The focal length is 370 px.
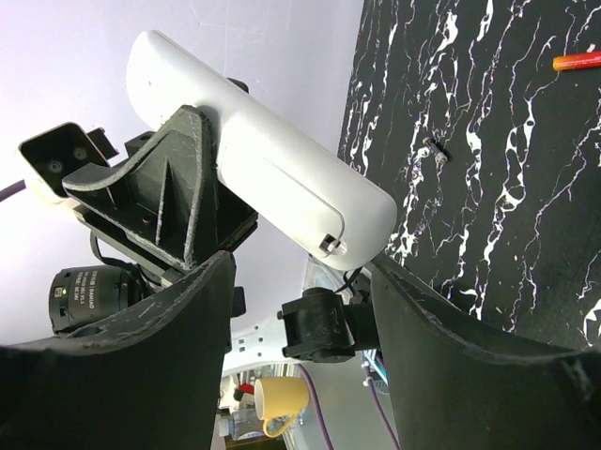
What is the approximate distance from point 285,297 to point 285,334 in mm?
375

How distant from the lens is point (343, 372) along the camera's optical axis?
639 mm

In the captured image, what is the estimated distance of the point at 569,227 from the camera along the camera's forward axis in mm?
291

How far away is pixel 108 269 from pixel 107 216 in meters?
0.082

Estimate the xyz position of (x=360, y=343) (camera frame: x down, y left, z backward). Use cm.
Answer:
(14.6, -7.1, -46.8)

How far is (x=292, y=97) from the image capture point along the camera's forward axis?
0.659 meters

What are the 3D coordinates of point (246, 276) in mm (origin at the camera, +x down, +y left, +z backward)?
(99, 121, -772)

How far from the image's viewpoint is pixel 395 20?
0.517 metres

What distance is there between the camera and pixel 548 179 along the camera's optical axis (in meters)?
0.307

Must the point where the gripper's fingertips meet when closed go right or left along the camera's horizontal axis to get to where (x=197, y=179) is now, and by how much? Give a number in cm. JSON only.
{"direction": "left", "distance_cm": 4.5}

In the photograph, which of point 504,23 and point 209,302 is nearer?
point 209,302

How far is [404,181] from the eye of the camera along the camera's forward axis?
49.3 centimetres

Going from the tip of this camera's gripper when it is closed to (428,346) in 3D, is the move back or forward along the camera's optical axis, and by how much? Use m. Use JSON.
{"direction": "back", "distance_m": 0.068}

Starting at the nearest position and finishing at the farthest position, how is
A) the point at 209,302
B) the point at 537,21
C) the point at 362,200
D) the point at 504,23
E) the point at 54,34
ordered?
the point at 209,302 → the point at 362,200 → the point at 537,21 → the point at 504,23 → the point at 54,34

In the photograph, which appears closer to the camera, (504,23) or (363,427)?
(504,23)

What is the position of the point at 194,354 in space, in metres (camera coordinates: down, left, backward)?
(0.034, 0.030, -0.100)

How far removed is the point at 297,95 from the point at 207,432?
24.71 inches

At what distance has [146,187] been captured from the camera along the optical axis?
0.193 metres

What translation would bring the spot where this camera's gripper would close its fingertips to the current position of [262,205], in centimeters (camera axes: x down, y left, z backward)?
(-2.9, 1.6, -0.8)

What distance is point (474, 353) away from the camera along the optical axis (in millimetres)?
62

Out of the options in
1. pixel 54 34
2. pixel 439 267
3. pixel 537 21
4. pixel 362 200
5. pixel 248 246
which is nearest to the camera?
pixel 362 200

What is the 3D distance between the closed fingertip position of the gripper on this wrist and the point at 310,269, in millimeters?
643

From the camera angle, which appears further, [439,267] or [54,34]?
[54,34]

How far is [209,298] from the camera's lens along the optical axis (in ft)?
0.380

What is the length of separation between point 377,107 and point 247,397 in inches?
33.67

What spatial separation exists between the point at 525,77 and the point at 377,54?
0.279 meters

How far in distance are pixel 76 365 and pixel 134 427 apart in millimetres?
26
